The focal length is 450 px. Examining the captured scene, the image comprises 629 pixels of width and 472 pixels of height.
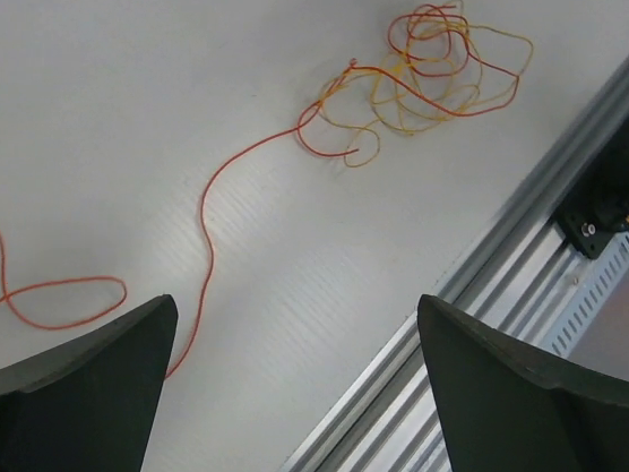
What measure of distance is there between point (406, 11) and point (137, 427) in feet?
1.319

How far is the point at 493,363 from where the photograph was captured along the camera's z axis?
3.65 inches

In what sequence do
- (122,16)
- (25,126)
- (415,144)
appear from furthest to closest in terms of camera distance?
(415,144), (122,16), (25,126)

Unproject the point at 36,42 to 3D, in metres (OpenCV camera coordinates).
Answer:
(-0.181, -0.126, 0.286)

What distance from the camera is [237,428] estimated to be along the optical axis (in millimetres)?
323

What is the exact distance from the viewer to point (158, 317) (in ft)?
0.426

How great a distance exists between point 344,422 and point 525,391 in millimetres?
305

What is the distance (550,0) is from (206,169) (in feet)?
1.333

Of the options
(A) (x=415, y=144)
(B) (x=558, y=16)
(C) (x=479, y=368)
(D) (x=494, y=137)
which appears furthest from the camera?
(B) (x=558, y=16)

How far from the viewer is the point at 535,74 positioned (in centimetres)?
46.0

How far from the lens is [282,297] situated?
34.2 centimetres

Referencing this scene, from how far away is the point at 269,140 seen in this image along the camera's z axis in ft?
1.131

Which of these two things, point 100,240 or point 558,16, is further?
point 558,16

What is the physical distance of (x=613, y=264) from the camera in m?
0.491

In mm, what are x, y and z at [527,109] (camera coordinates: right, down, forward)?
(213, -127, 454)

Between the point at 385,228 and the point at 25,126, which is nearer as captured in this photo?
the point at 25,126

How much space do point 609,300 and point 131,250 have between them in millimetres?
487

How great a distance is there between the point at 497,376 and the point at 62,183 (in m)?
0.289

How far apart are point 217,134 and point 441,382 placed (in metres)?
0.258

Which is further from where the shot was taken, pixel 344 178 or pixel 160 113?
pixel 344 178

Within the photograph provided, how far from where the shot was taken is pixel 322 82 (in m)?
0.365

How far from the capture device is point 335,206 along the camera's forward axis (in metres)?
0.364

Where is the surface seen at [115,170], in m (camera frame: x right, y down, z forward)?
(-0.136, -0.045, 0.300)
